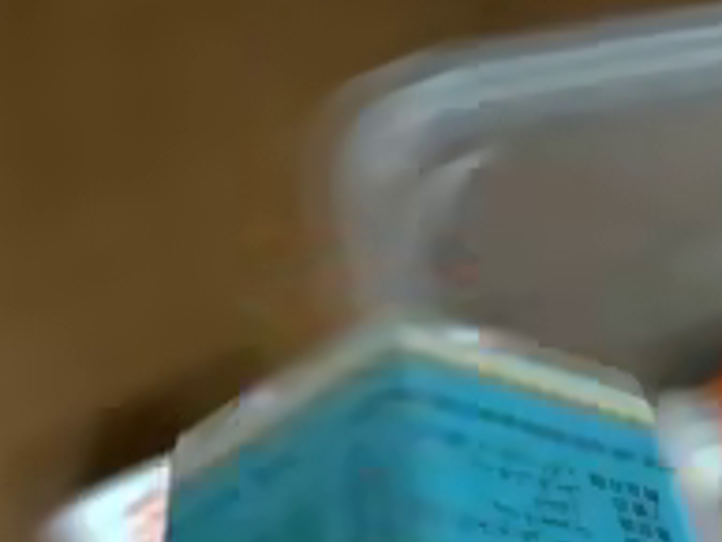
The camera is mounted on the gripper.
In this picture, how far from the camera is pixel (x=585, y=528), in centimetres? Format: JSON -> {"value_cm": 8.2}
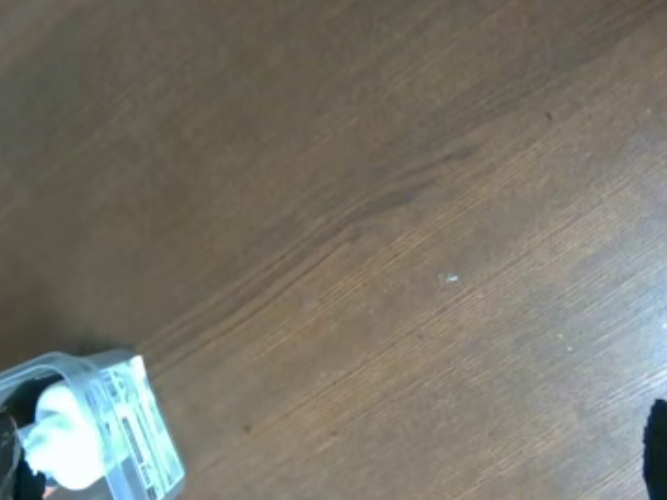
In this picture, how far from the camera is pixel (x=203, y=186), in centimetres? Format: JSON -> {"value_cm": 43.3}
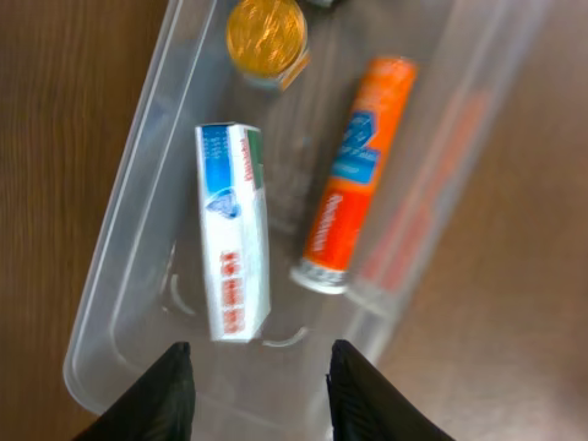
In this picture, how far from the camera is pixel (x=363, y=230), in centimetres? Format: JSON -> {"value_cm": 26.7}
